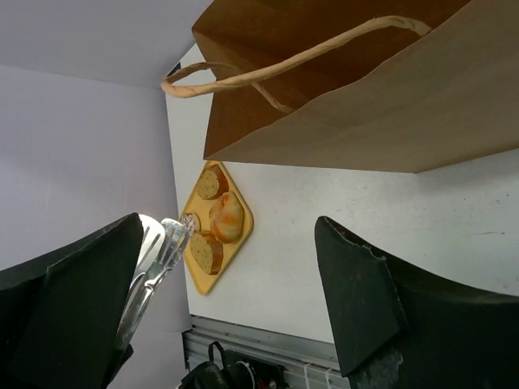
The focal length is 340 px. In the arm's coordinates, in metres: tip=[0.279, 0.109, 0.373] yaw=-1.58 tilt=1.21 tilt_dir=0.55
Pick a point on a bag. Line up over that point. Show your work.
Bag: pixel (396, 100)
Spot straight below the gripper: (509, 208)
Error right in the image ~ 0.024 m, ignoring height (the point only appears left of the landing spot because of the viewpoint)
Error up in the image ~ 0.065 m
Image right, in the arm's axes = (cos(yaw), sin(yaw)) = (cos(-1.58), sin(-1.58)) = (-0.009, -1.000)
Image up, in the arm's axes = (-sin(yaw), cos(yaw)) = (1.000, -0.009)
Move = error right * image right + error up * image up = 0.024 * (-0.009, -1.000) + 0.065 * (1.000, -0.009) = (0.065, -0.025) m
Goal = tip + move = (0.279, 0.109) + (0.065, -0.025) = (0.344, 0.084) m
Distance to move = sqrt(0.065**2 + (-0.025)**2) = 0.070 m
Lined up already (within 0.02 m)? 0.070 >= 0.02, so no
